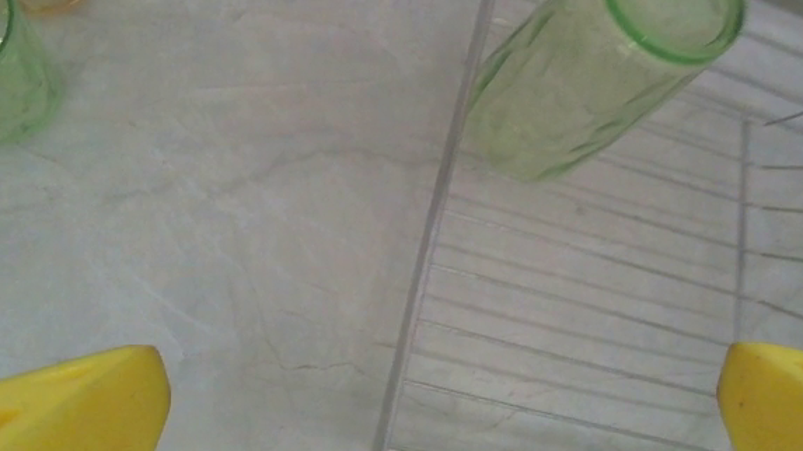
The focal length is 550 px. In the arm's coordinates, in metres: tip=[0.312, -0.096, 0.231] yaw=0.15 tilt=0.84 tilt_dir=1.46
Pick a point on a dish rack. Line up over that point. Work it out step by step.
Dish rack: pixel (578, 306)
Going straight down, the gripper lands at: (325, 369)
Offset right in the picture ≈ 0.147 m
Offset up in the picture ≈ 0.035 m
Picture right, in the arm's axes = (cos(yaw), sin(yaw)) = (cos(0.15), sin(0.15)) = (0.989, 0.149)
Picture up, in the arm's axes = (-sin(yaw), cos(yaw)) = (-0.149, 0.989)
Move = offset right × picture right + offset up × picture up = 0.147 × (0.989, 0.149) + 0.035 × (-0.149, 0.989) = (0.140, 0.057) m
Goal = tip + move = (0.312, -0.096) + (0.140, 0.057) = (0.452, -0.039) m
Distance to move = √(0.140² + 0.057²) = 0.151 m
Already lined up (within 0.02 m)? 0.151 ≥ 0.02, so no
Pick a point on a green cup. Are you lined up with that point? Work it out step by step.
Green cup: pixel (27, 77)
Going straight down, the gripper lands at: (325, 369)
Offset right in the picture ≈ -0.145 m
Offset up in the picture ≈ 0.123 m
Picture right, in the arm's axes = (cos(yaw), sin(yaw)) = (cos(0.15), sin(0.15)) = (0.989, 0.149)
Picture up, in the arm's axes = (-sin(yaw), cos(yaw)) = (-0.149, 0.989)
Move = offset right × picture right + offset up × picture up = -0.145 × (0.989, 0.149) + 0.123 × (-0.149, 0.989) = (-0.162, 0.100) m
Goal = tip + move = (0.312, -0.096) + (-0.162, 0.100) = (0.150, 0.004) m
Distance to move = √((-0.162)² + 0.100²) = 0.190 m
Lined up (within 0.02 m)? 0.190 ≥ 0.02, so no
